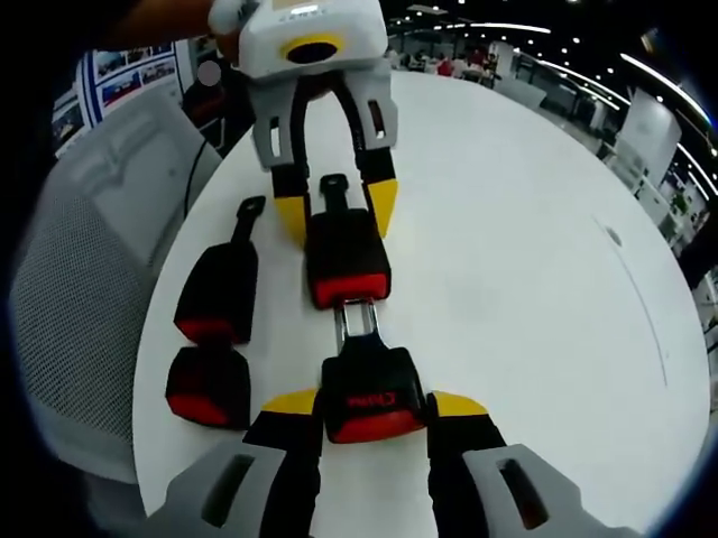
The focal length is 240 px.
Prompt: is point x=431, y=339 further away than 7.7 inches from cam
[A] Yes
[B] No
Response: [B]

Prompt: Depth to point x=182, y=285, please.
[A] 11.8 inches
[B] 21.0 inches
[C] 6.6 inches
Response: [C]

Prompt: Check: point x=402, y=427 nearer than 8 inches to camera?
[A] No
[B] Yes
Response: [B]

